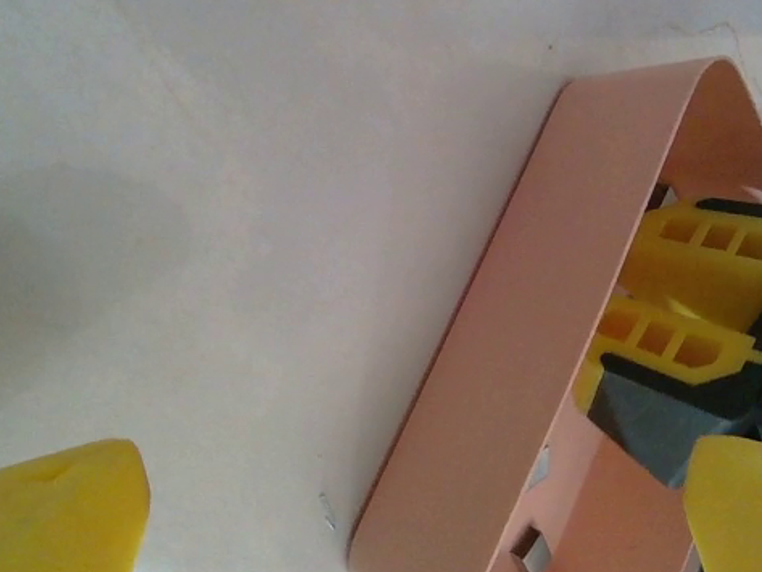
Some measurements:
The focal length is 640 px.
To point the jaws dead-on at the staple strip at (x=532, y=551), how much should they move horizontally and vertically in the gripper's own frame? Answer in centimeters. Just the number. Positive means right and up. [+4.3, -12.7]
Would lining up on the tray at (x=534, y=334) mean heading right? Yep
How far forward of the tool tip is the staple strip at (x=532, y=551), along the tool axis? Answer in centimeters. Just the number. 8.4
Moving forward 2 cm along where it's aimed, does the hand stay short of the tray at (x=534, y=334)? Yep
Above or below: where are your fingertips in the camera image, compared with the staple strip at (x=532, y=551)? Above
